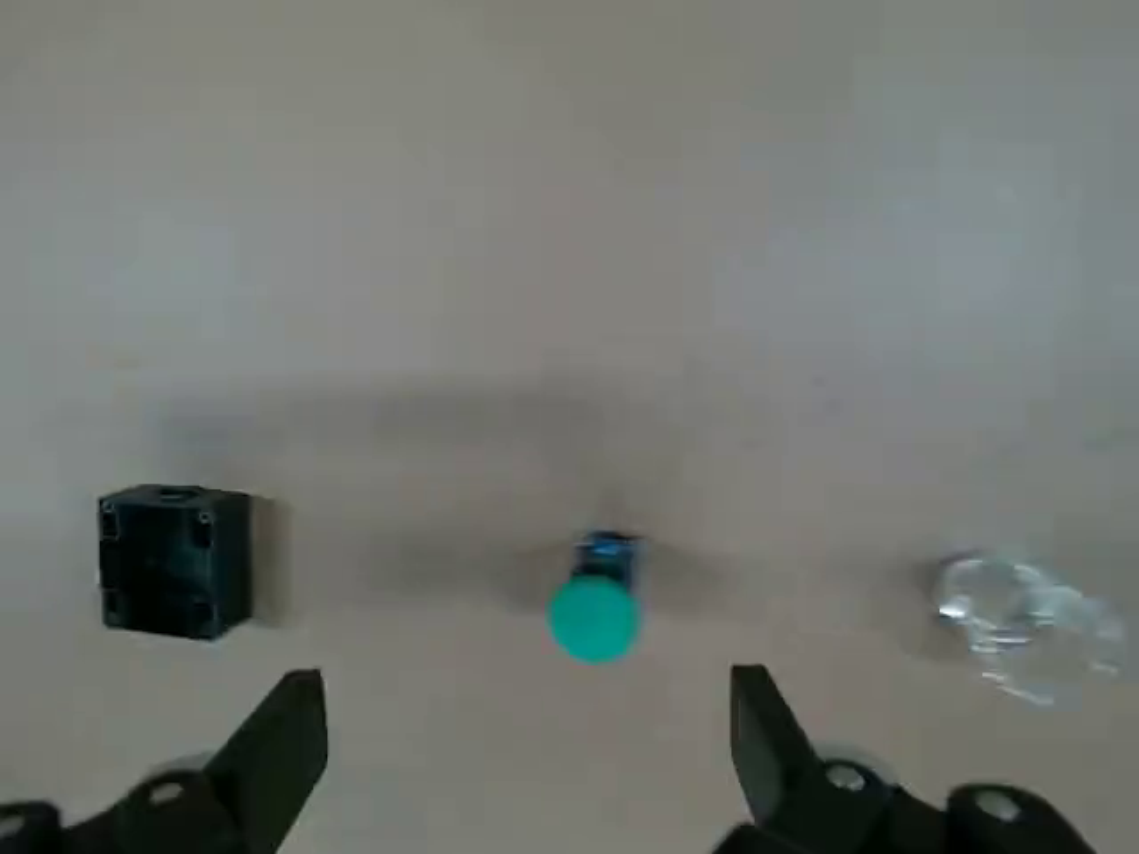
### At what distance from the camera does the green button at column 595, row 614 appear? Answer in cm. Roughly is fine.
29 cm

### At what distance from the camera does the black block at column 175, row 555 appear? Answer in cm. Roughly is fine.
37 cm

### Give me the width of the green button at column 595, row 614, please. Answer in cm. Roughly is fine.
4 cm

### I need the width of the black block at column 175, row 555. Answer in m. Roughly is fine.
0.08 m

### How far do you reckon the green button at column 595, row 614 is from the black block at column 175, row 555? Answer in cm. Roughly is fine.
24 cm

